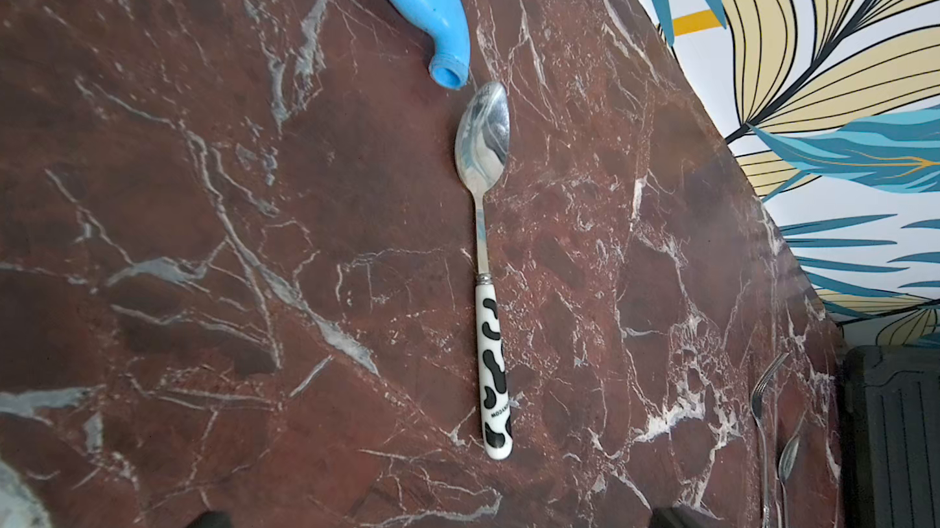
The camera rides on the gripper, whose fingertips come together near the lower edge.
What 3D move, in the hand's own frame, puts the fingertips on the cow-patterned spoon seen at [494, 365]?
right by 1.1 inches; down by 1.9 inches; forward by 4.6 inches
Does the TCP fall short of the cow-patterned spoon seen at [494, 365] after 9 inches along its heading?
no
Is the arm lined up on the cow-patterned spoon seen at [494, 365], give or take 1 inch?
no
